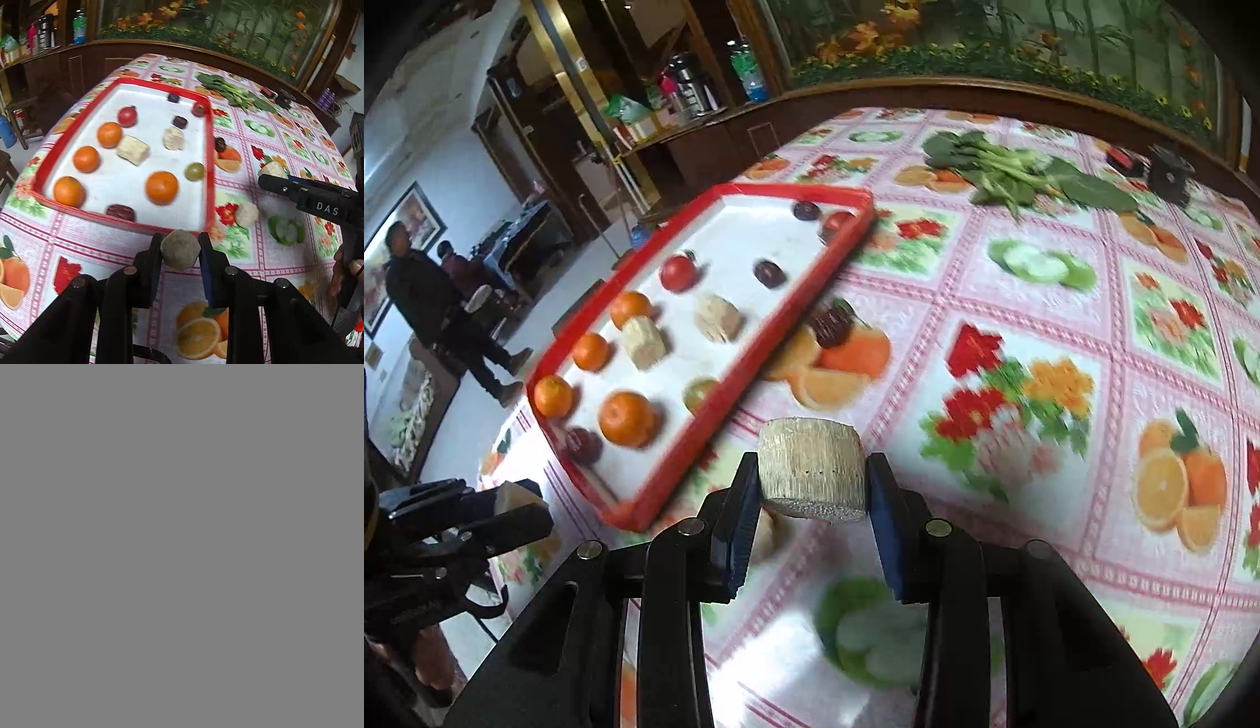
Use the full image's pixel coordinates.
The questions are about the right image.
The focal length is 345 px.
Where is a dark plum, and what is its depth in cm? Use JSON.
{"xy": [833, 327], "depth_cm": 20.0}
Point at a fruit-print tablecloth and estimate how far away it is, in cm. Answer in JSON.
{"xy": [1064, 346], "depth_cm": 15.9}
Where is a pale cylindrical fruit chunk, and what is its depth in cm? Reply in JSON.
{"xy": [810, 468], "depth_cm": 9.8}
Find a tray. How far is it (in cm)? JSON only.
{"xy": [790, 308], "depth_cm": 20.2}
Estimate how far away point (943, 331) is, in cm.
19.0
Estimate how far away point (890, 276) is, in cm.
22.8
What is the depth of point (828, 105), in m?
1.008
